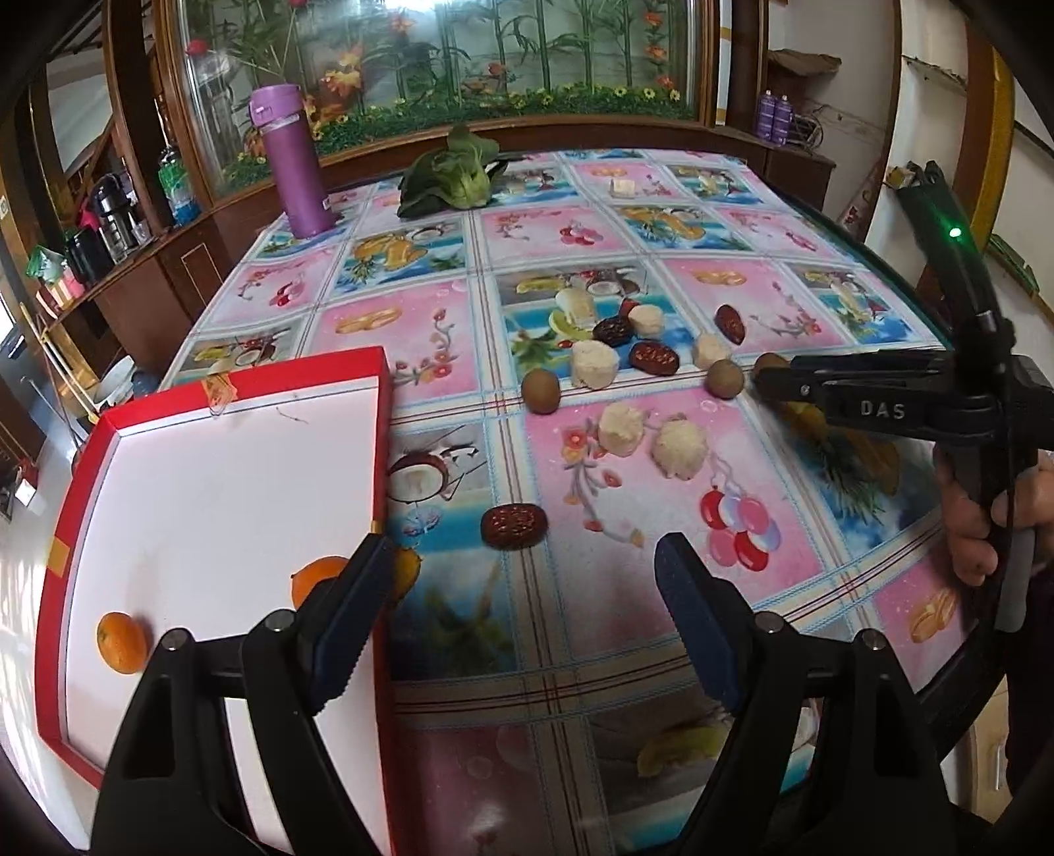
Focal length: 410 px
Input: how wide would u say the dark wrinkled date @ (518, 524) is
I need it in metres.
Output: around 0.019 metres
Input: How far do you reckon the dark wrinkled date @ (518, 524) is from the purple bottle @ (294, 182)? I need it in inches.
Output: around 19.2 inches
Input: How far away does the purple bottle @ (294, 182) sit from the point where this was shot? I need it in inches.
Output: around 14.4 inches
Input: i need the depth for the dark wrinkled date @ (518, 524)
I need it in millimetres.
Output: around 159 millimetres
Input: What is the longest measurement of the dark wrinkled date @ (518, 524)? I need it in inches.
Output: around 1.0 inches
